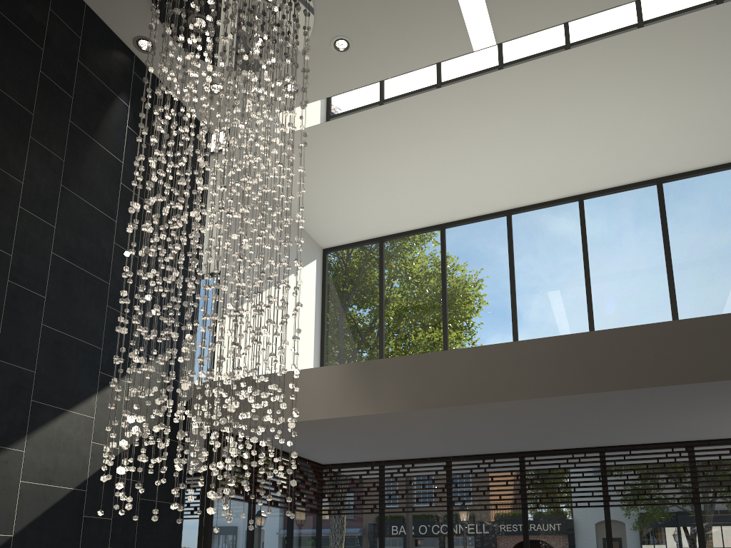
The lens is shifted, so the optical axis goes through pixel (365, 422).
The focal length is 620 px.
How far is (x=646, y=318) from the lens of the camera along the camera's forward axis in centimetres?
690

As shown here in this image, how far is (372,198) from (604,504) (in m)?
4.53

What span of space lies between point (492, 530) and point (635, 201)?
421 cm

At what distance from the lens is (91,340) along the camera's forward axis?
475 cm

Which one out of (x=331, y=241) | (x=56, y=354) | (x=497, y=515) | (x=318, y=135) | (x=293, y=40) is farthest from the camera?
(x=331, y=241)

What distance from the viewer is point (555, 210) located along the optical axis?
7.60 m

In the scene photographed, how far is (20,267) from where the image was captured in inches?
166

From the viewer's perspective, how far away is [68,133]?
15.5ft

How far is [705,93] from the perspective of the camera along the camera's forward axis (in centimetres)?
589

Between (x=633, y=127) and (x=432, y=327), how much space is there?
10.1 ft

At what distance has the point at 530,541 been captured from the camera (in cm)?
687

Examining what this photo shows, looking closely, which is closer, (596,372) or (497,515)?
(596,372)

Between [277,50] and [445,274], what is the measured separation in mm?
3540

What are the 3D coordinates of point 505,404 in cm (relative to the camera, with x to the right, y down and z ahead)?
(114, -14, 503)

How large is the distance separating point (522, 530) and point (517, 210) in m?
3.98

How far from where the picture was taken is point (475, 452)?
7133 mm

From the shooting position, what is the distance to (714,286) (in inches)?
264

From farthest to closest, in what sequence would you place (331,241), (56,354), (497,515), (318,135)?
(331,241) > (497,515) > (318,135) > (56,354)

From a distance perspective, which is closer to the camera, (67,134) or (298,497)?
(67,134)

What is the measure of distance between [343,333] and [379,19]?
3943 millimetres

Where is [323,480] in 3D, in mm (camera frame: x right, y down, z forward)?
(-549, 759, 7953)

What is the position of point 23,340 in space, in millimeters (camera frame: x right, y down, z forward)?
(-2333, -554, 4204)

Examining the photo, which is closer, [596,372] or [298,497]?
[596,372]
